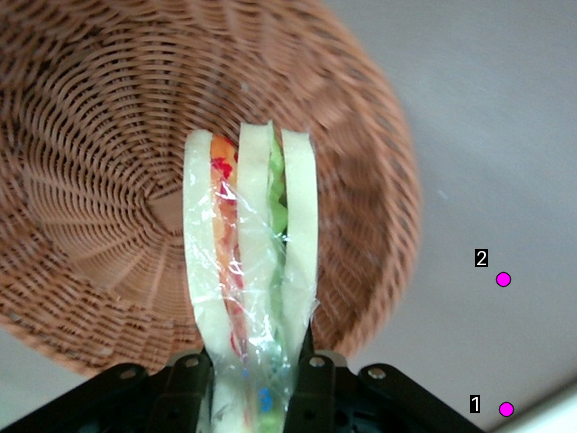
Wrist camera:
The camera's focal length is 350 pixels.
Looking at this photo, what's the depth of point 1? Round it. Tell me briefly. Roughly 34 centimeters from the viewpoint.
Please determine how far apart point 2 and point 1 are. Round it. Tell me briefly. Around 16 centimeters.
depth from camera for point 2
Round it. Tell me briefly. About 26 centimeters from the camera.
